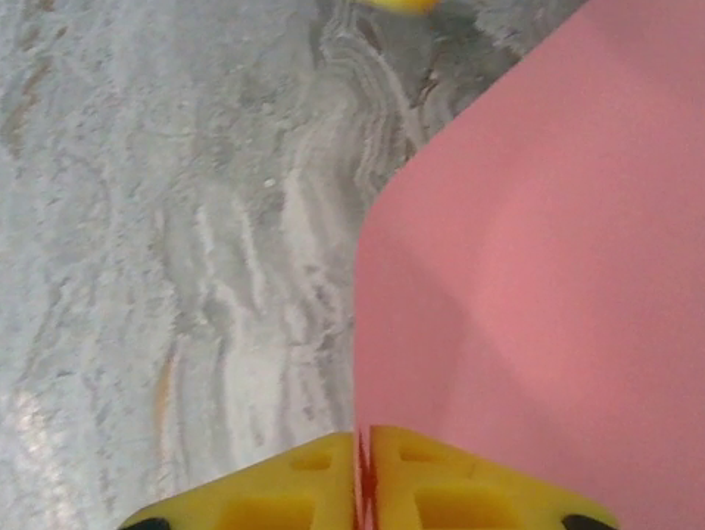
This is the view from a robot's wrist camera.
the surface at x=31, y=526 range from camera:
0.126 meters
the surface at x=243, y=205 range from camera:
0.151 meters
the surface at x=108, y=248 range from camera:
0.149 meters
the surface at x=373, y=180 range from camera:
0.152 meters
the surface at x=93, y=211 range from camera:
0.153 meters
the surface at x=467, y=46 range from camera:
0.166 meters
